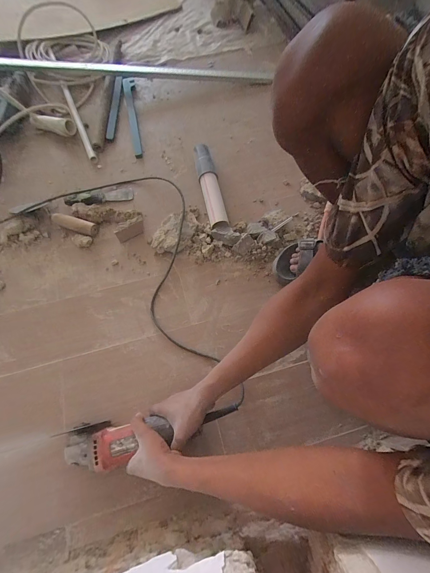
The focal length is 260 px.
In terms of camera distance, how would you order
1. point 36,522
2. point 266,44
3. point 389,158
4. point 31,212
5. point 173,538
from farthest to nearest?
1. point 266,44
2. point 31,212
3. point 36,522
4. point 173,538
5. point 389,158

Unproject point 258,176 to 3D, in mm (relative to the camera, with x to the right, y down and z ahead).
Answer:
(132, -333, 772)

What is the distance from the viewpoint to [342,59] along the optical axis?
276 mm

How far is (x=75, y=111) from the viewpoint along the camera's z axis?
86.8cm

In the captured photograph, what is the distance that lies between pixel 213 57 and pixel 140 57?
284 millimetres

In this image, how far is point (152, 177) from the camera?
29.68 inches

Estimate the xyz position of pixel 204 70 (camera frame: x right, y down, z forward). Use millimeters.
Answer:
(-39, -780, 922)

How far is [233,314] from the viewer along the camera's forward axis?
0.609 meters

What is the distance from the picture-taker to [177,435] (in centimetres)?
41.5

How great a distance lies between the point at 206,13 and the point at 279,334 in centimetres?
142.2

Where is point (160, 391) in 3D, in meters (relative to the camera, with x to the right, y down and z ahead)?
(-0.117, 0.226, 0.546)

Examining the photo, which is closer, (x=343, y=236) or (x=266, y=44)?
(x=343, y=236)

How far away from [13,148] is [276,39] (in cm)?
106.3

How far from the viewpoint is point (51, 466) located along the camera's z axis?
49.3cm

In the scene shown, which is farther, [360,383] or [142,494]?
[142,494]

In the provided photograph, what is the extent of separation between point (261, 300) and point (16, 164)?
821 millimetres

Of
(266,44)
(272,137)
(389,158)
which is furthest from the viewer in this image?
(266,44)

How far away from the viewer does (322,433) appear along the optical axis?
0.498 metres

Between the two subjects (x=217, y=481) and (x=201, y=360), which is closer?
(x=217, y=481)

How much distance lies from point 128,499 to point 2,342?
43.4 cm

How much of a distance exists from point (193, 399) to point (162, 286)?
29.0 cm

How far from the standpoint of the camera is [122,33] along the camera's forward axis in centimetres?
100.8

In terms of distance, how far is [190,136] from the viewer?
842 millimetres
